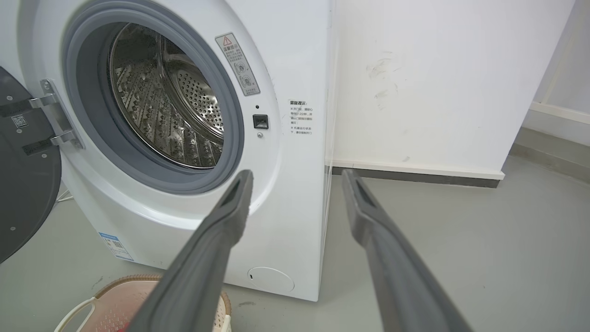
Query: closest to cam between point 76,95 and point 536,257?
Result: point 76,95
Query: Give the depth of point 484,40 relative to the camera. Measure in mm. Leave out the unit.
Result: 667
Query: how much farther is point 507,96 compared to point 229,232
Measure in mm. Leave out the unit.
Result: 648
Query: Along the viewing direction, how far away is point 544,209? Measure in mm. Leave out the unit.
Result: 786
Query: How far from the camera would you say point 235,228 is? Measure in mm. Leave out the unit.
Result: 83
